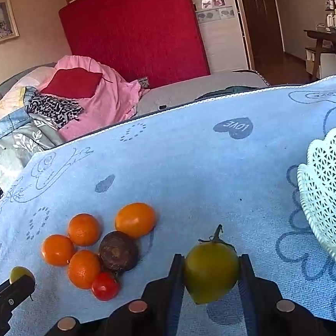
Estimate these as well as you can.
The depth of the point at (212,15) exceeds that of the point at (39,138) by 1752 millimetres.
The z-distance from the camera to the point at (328,58) is 2041 millimetres.
In the real scene, the point at (39,138) and the point at (328,58) are separated by 2802 millimetres, point to point.
